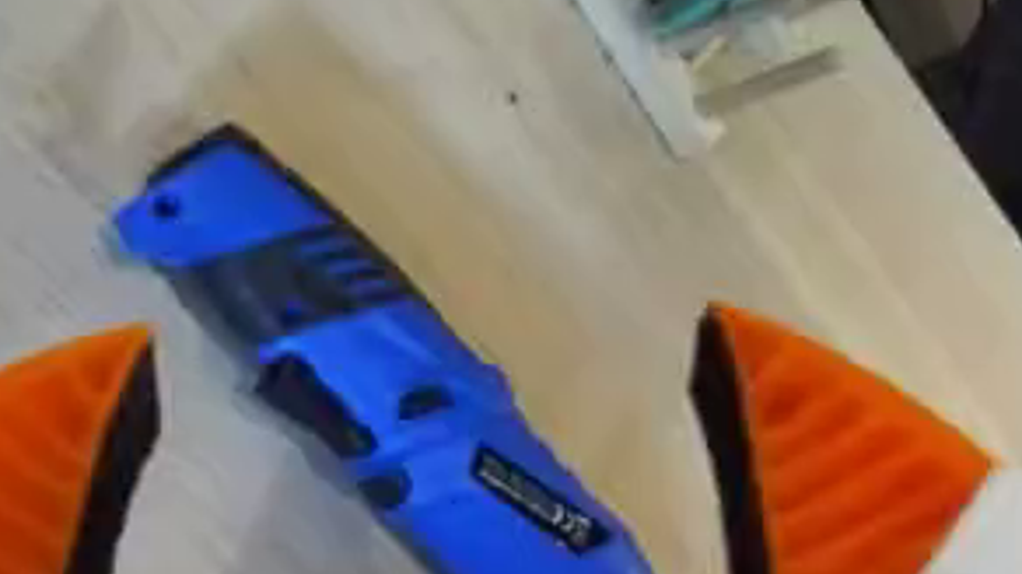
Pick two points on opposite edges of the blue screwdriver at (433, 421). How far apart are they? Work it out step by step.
True span ≈ 4.9 cm
Opposite edges: (359, 494), (492, 365)
Span in pixels = √((492 − 359)² + (494 − 365)²) = 185 px
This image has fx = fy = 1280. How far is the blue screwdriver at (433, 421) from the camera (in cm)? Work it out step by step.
Distance = focal length × true span ÷ span in pixels = 1280 × 4.9 ÷ 185 = 33.9 cm
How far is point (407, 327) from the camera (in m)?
0.329
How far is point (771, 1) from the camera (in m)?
0.395
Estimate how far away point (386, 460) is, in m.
0.327
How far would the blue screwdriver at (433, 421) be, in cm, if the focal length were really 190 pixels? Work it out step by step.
Distance = focal length × true span ÷ span in pixels = 190 × 4.9 ÷ 185 = 5.0 cm
